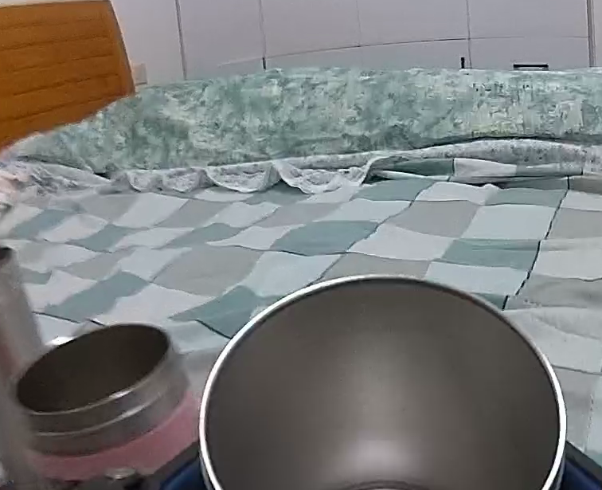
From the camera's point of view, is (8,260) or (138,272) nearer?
(8,260)

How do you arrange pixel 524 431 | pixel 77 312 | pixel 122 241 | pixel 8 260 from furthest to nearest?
pixel 122 241 > pixel 77 312 > pixel 8 260 > pixel 524 431

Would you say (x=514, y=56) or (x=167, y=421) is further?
(x=514, y=56)

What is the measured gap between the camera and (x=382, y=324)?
5.78 inches

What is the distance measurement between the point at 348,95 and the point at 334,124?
3.27 inches

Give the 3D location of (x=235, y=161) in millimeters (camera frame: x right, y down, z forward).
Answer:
(-131, -165, 1160)

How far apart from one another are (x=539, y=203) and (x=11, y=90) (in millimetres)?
1673

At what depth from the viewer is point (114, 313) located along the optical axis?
23.00 inches

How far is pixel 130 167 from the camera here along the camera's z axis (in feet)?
4.148

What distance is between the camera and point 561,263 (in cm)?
55.5

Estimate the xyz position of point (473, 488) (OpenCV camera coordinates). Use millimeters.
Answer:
(43, 62, 138)

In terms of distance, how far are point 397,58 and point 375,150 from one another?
1.288 metres

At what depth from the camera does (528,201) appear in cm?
75.0

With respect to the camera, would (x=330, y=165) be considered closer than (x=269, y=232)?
No

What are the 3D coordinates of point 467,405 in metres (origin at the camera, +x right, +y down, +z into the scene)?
(0.041, 0.040, 0.139)

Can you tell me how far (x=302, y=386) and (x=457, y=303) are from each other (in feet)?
0.143

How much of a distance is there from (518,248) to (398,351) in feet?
1.679

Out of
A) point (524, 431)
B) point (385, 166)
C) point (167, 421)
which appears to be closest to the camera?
point (524, 431)

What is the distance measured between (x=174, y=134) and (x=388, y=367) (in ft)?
4.015

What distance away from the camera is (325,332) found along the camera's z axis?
0.146 m

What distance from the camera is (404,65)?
2.152 metres

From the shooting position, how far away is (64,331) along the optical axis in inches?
22.41

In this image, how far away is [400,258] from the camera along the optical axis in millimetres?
620
